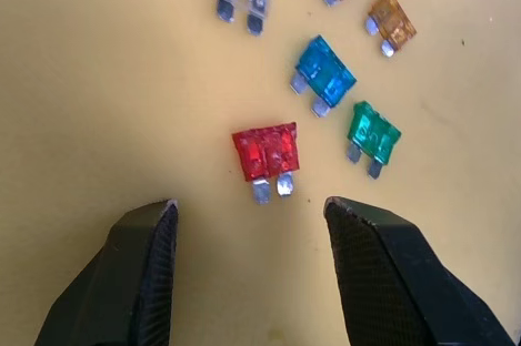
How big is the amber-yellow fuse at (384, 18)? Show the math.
Physical size ~ 1.8 cm
Edges: (374, 2), (402, 45)
Apparent size = sqrt((402 - 374)**2 + (45 - 2)**2) = 51 px
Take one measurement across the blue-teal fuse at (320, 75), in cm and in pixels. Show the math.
Physical size ~ 1.8 cm
Edges: (300, 55), (342, 97)
Apparent size = sqrt((342 - 300)**2 + (97 - 55)**2) = 59 px
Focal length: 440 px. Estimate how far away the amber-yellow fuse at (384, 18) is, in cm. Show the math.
Distance = focal length * physical size / apparent size = 440 * 1.8 / 51 = 15.5 cm
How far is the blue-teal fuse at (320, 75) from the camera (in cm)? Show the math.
Distance = focal length * physical size / apparent size = 440 * 1.8 / 59 = 13.4 cm
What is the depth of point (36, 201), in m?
0.086
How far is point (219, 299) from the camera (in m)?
0.101
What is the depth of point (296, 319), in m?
0.111
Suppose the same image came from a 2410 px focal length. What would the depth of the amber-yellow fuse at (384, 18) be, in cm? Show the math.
Distance = focal length * physical size / apparent size = 2410 * 1.8 / 51 = 85.1 cm
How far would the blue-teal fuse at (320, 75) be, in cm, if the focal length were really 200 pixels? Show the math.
Distance = focal length * physical size / apparent size = 200 * 1.8 / 59 = 6.1 cm
